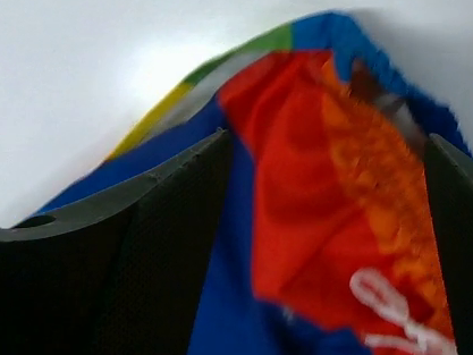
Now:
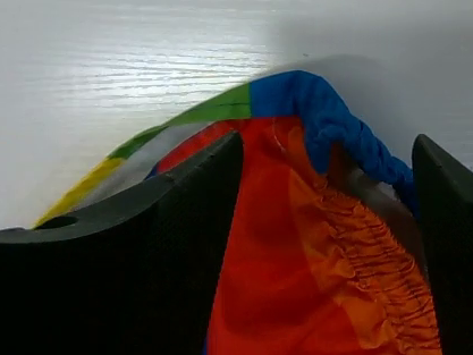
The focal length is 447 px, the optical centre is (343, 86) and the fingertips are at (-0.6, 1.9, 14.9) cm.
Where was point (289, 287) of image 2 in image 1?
[320, 190]
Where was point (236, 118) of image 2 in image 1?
[281, 52]
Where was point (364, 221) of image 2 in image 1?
[384, 134]
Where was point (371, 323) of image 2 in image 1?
[388, 232]
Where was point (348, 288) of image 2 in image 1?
[370, 196]
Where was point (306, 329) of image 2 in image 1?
[334, 224]
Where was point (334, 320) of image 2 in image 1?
[357, 222]
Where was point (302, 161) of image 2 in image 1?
[333, 86]
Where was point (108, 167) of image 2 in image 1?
[180, 91]
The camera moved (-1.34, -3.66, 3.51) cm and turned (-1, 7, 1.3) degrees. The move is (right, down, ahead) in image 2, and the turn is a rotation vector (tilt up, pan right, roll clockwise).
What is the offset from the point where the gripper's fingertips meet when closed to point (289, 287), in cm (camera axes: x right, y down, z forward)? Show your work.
In image 1: (320, 190)
Lens distortion: small
With the camera's turn undone = (320, 190) rotated by (1, -7, -1.3) degrees = (267, 184)
Shift in y = 184 - 287 = -103 px
Pixels from centre = 184 - 86 = 98 px
Depth = (focal length * move down - pixels from centre * move ahead) / shift = (447 * (-3.66) - 98 * 3.51) / (-103) = (-1636.02 - 343.98) / (-103) = -1980 / (-103) = 19.2 cm
Right of the camera = (x - centre x) * depth / focal length = (289 - 343) * 19.2 / 447 = -2.3 cm
Down from the camera = (y - centre y) * depth / focal length = (287 - 86) * 19.2 / 447 = 8.6 cm
From the fingertips = (right, down, depth) - fingertips = (-2.3, 8.6, 19.2) - (-0.6, 1.9, 14.9) = (-1.7, 6.7, 4.3) cm
Between the fingers? no
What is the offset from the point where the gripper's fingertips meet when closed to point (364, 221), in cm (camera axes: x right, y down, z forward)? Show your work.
In image 1: (384, 134)
Lens distortion: small
With the camera's turn undone = (384, 134) rotated by (1, -7, -1.3) degrees = (330, 126)
Shift in y = 126 - 221 = -95 px
Pixels from centre = 126 - 86 = 40 px
Depth = (focal length * move down - pixels from centre * move ahead) / shift = (447 * (-3.66) - 40 * 3.51) / (-95) = (-1636.02 - 140.4) / (-95) = -1776.42 / (-95) = 18.7 cm
Right of the camera = (x - centre x) * depth / focal length = (364 - 343) * 18.7 / 447 = 0.9 cm
Down from the camera = (y - centre y) * depth / focal length = (221 - 86) * 18.7 / 447 = 5.6 cm
From the fingertips = (right, down, depth) - fingertips = (0.9, 5.6, 18.7) - (-0.6, 1.9, 14.9) = (1.5, 3.7, 3.8) cm
Between the fingers? no
